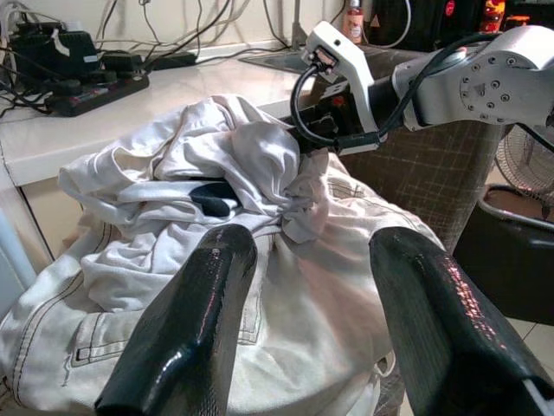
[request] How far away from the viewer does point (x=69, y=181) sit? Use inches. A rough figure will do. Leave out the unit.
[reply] 11
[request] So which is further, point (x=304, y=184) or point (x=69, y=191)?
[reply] point (x=304, y=184)
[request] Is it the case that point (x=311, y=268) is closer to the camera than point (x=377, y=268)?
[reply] no
